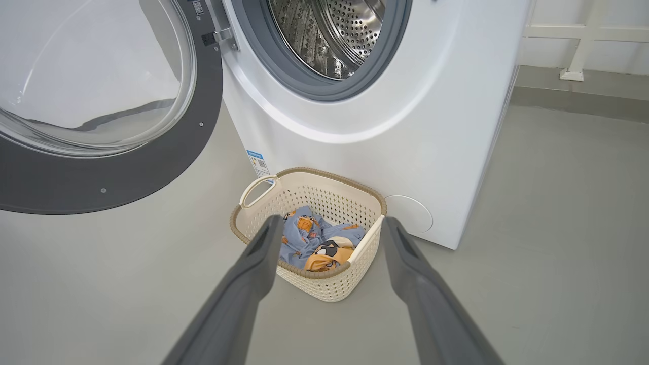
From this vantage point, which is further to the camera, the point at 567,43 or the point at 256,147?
the point at 567,43

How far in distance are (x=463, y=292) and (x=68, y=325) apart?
2.637ft

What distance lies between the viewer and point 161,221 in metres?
0.73

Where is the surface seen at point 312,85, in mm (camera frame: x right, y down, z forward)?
(-18, -180, 462)

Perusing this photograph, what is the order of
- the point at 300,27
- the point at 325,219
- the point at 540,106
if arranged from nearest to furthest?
the point at 300,27
the point at 325,219
the point at 540,106

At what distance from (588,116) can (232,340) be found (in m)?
1.14

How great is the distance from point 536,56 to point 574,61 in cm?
11.5

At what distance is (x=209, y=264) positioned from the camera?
577 millimetres

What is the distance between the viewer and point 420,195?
1.431 ft

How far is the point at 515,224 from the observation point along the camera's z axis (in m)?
0.51

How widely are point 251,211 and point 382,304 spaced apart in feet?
1.03

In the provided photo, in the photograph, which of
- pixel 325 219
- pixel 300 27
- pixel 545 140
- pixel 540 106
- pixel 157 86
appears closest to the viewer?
pixel 157 86

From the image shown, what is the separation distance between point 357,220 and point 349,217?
0.02 metres

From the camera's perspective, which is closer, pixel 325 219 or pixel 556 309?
pixel 556 309

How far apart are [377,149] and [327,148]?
4.41 inches

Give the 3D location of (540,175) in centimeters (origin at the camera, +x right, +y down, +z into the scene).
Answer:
(54.4, -1.8, 60.7)

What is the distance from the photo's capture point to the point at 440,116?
33.3cm

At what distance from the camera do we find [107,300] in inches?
21.49

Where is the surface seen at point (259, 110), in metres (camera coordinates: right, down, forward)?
(-0.138, -0.159, 0.551)

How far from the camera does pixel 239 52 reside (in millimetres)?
497

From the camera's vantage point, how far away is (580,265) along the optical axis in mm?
425

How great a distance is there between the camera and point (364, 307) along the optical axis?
1.449 ft
